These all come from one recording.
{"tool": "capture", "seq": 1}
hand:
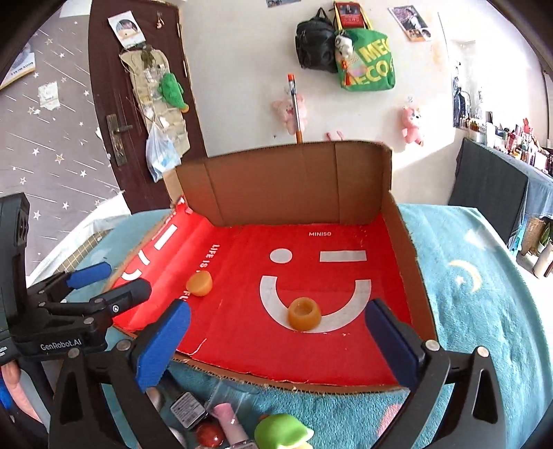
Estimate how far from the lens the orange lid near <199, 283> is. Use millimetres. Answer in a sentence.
The camera sees the orange lid near <199, 283> at a depth of 260 mm.
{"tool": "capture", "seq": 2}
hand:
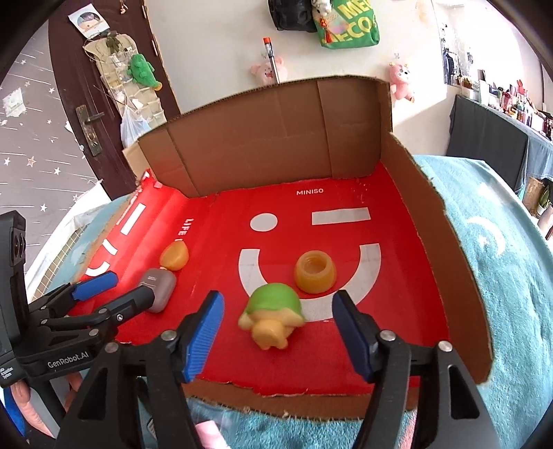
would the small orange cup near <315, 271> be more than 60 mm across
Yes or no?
No
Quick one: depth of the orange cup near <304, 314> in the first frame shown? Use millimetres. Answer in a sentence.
The z-distance from the camera to the orange cup near <304, 314> in the first frame shown is 204 mm.
